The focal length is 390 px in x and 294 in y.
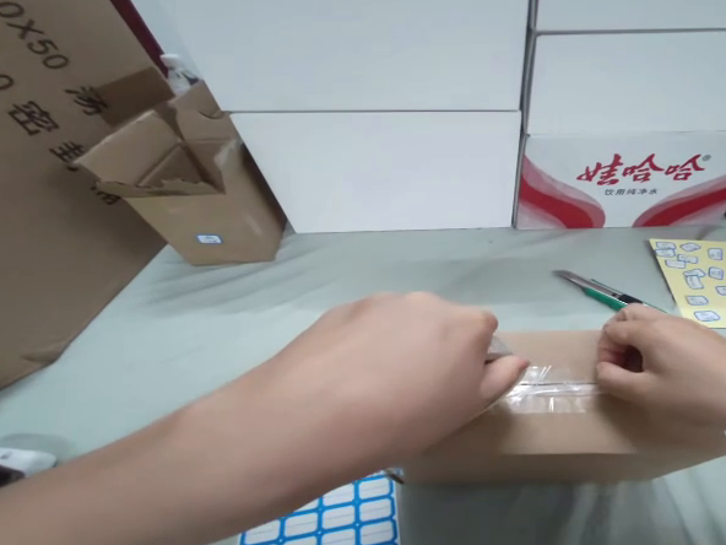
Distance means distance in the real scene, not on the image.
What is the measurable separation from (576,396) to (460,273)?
1.090 feet

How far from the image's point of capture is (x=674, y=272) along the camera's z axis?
438mm

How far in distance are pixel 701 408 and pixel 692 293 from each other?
14.98 inches

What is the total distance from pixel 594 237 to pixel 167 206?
57.6cm

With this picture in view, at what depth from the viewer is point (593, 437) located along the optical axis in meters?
0.190

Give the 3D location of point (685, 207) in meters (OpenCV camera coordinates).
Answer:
(0.493, -0.140, 0.499)

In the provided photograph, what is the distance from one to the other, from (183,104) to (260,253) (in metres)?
0.304

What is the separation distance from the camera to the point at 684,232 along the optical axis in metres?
0.505

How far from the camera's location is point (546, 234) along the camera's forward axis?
56.9 centimetres

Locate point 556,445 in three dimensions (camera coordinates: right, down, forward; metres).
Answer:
(0.110, 0.134, 0.194)

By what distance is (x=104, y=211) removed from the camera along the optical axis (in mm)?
644

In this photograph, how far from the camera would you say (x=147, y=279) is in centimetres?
66.0

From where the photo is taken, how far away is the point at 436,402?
112 mm

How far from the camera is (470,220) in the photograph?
606 mm

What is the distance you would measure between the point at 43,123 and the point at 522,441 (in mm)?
663

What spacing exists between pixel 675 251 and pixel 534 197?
0.233 metres

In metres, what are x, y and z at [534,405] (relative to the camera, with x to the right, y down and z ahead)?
(0.103, 0.108, 0.210)

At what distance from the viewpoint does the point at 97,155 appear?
551 mm
